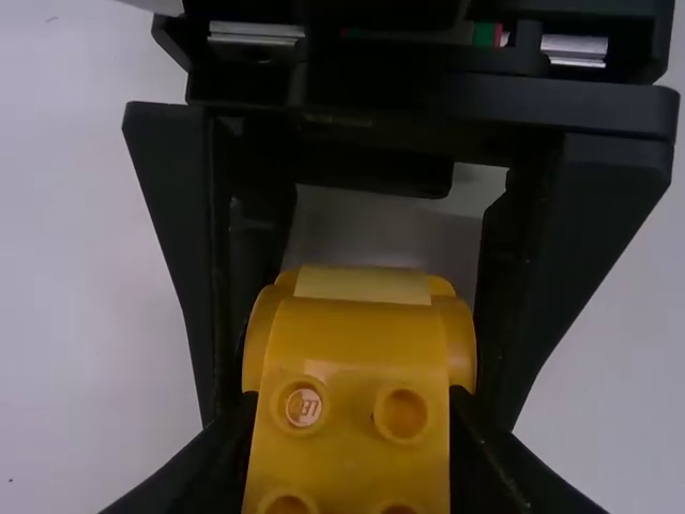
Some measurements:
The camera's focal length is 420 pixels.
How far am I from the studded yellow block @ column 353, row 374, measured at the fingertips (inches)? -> 0.9 inches
